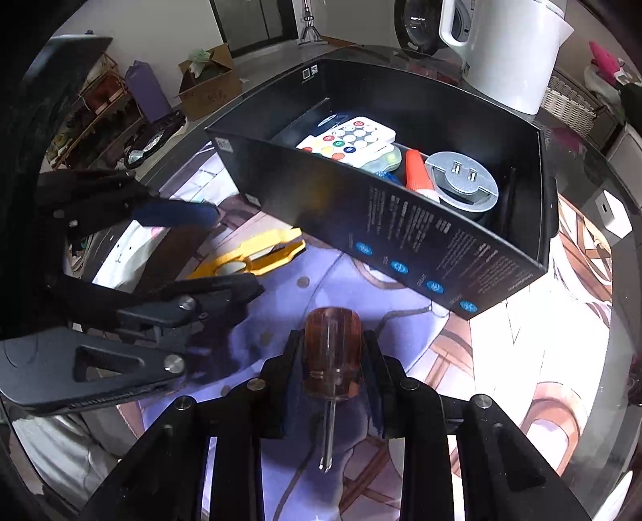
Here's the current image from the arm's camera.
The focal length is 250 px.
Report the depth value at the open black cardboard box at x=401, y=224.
~0.089 m
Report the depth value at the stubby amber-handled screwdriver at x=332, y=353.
~0.103 m
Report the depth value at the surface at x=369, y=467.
~0.103 m
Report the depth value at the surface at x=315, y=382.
~0.102 m
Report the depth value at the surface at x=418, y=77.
~0.116 m
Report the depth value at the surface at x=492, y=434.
~0.047 m
